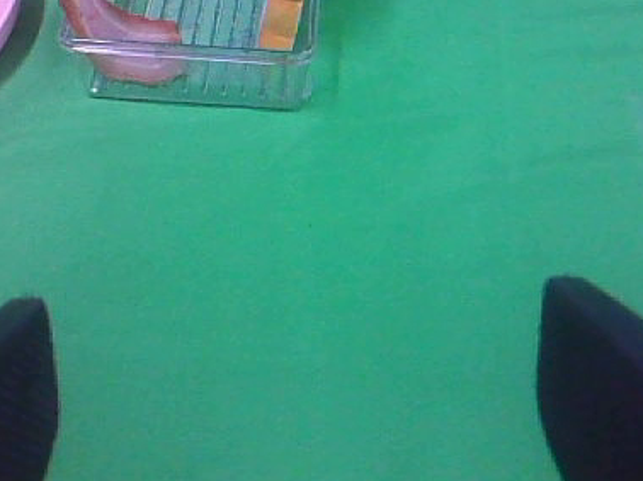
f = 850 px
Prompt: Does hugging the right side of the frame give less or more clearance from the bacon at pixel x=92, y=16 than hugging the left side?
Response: More.

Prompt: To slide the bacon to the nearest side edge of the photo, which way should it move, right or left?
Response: Left.

